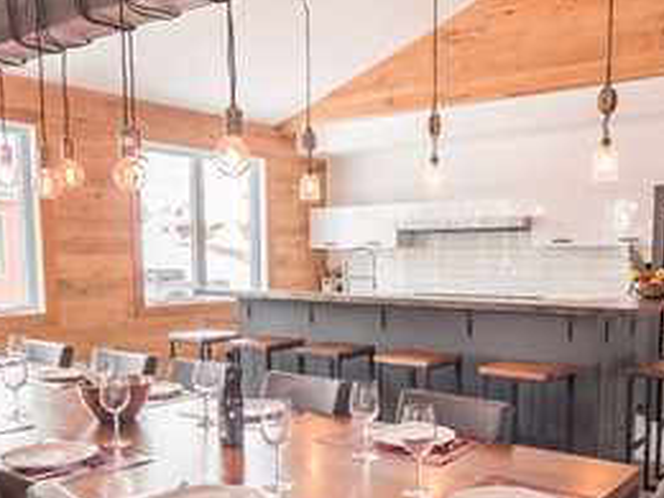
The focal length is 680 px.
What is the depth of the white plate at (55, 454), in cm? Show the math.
Endpoints: (0, 460), (100, 451)
Actual size: about 27.8 cm
Size in the image = sqrt((100 - 0)^2 + (460 - 451)^2) = 100 px
Distance = focal length * actual size / size in the image = 680 * 27.8 / 100 = 189.0 cm
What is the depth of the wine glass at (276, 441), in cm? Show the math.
Endpoints: (277, 399), (273, 492)
Actual size: about 23.4 cm
Size in the image = sqrt((277 - 273)^2 + (492 - 399)^2) = 93 px
Distance = focal length * actual size / size in the image = 680 * 23.4 / 93 = 171.1 cm
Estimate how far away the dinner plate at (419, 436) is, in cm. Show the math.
Endpoints: (372, 438), (455, 433)
Actual size: about 24.8 cm
Size in the image = sqrt((455 - 372)^2 + (438 - 433)^2) = 83 px
Distance = focal length * actual size / size in the image = 680 * 24.8 / 83 = 203.2 cm
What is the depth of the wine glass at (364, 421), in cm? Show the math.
Endpoints: (364, 382), (364, 461)
Actual size: about 21.5 cm
Size in the image = 461 - 382 = 79 px
Distance = focal length * actual size / size in the image = 680 * 21.5 / 79 = 185.1 cm
